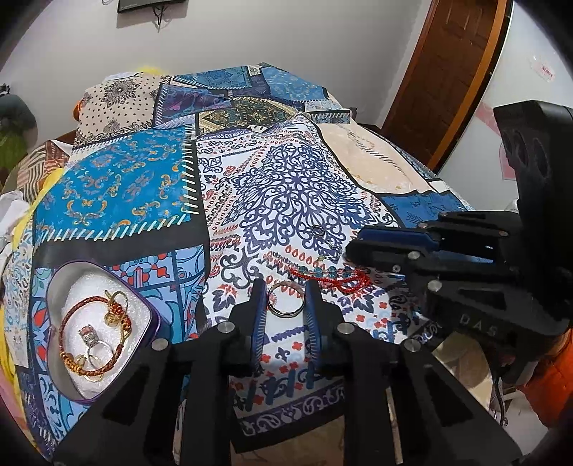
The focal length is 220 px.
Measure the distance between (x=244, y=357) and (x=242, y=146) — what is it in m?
0.249

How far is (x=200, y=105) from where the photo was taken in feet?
1.643

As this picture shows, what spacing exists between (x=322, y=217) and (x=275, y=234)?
42 millimetres

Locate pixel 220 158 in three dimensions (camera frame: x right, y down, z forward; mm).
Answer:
(-81, -87, 248)

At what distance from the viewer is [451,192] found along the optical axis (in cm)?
29.3

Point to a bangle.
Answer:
(285,299)

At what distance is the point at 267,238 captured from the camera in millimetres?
143

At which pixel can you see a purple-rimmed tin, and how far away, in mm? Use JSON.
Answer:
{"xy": [149, 312], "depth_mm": 103}

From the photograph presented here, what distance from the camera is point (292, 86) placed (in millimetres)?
604

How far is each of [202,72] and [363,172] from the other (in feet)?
2.346

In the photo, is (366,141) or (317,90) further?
(317,90)

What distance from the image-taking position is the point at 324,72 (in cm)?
136.5

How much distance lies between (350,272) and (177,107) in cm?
57.9

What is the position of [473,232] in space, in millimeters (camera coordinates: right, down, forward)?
(124, 1, 107)

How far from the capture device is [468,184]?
2.818 feet

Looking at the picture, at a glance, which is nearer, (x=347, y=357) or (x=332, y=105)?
(x=347, y=357)

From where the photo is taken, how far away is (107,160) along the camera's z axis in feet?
0.677

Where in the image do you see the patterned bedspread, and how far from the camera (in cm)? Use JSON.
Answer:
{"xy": [294, 186], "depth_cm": 17.7}

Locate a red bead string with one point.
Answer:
(335, 283)

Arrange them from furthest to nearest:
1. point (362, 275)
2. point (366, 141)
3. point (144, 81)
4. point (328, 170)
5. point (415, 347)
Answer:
point (144, 81) > point (366, 141) > point (328, 170) > point (362, 275) > point (415, 347)

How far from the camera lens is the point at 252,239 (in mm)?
141
